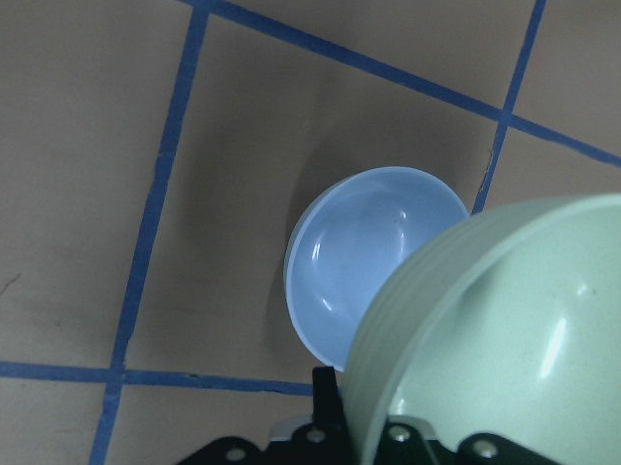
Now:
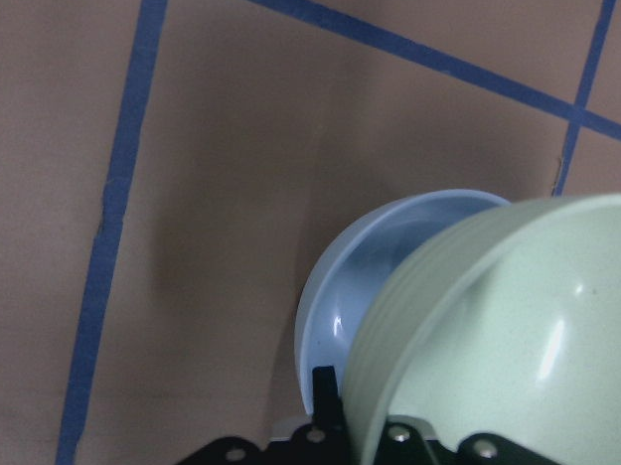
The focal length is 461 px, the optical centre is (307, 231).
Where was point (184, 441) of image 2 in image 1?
[203, 346]
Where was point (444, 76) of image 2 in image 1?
[401, 86]
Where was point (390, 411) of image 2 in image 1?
moved
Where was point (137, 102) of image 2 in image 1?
[181, 101]
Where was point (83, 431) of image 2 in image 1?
[134, 332]
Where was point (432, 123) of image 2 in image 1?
[391, 121]
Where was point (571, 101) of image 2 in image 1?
[500, 107]
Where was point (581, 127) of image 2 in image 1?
[509, 127]
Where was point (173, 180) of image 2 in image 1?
[203, 156]
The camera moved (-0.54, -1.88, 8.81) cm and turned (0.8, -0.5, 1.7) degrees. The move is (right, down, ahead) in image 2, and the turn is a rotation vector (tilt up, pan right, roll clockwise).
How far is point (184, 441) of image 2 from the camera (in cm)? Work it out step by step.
In image 1: (203, 346)
Lens distortion: small
Without the rotation = (203, 346) rotated by (-0.8, 0.5, -1.7) degrees = (210, 356)
Parallax in y = 356 - 441 = -85 px
Pixels from centre = 356 - 231 = 125 px
Depth = (focal length * move down - pixels from centre * move ahead) / parallax = (461 * (-1.88) - 125 * 8.81) / (-85) = (-866.68 - 1101.25) / (-85) = -1967.93 / (-85) = 23.2 cm
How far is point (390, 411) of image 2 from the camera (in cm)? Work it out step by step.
In image 1: it moved, so can't triangulate
Estimated depth ~ 14.6 cm
